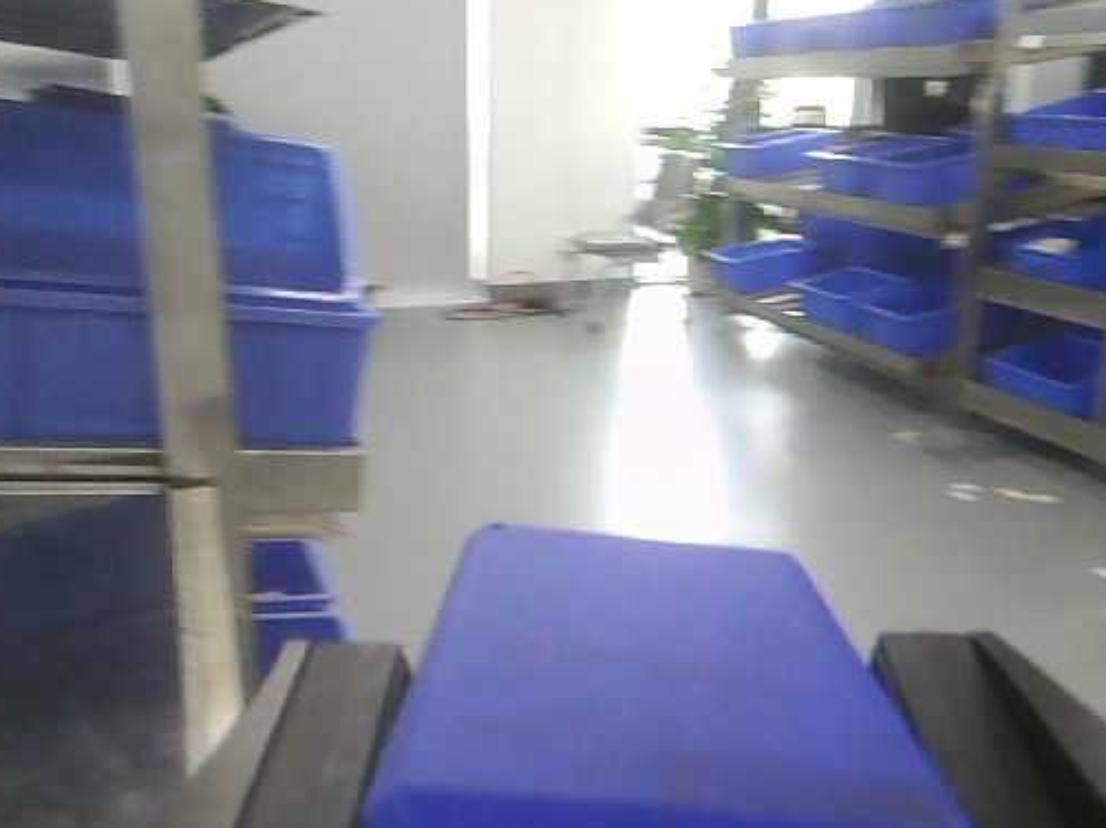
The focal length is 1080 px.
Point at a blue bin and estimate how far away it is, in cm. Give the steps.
Location: (652, 771)
Edges: (385, 752), (921, 752)
Size in the image = 921 - 385 = 536 px
Physical size: about 4.1 cm
Depth = focal length * physical size / size in the image = 1080 * 4.1 / 536 = 8.3 cm
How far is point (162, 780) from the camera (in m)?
0.598
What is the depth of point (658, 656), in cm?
9.6
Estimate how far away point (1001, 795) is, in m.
0.092
